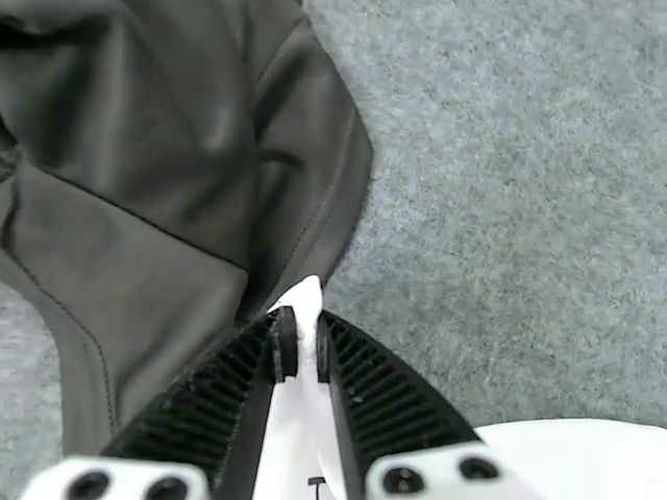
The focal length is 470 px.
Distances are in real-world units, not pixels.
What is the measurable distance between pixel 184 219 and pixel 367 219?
0.089 m

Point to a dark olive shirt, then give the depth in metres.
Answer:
[156,156], 0.131 metres

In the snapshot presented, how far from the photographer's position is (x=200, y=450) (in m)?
0.080

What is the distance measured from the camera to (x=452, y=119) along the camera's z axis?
0.221m

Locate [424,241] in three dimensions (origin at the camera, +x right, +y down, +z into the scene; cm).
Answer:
(4.7, -0.1, 21.2)

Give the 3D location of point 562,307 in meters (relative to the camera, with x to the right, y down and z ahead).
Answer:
(0.111, 0.029, 0.218)

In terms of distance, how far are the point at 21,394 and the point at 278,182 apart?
0.128 metres

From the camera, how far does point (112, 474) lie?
0.234 ft

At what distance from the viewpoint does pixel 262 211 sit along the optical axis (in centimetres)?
19.4

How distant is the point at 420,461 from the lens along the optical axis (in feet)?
0.243

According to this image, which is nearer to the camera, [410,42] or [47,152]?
[47,152]

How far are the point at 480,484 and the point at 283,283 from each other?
13.7cm

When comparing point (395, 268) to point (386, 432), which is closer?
point (386, 432)

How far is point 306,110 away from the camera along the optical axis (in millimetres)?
189

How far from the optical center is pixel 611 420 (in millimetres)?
214

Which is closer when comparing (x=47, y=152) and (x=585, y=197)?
(x=47, y=152)

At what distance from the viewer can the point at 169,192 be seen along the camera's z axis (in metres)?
0.140

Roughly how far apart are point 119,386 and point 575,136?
232mm
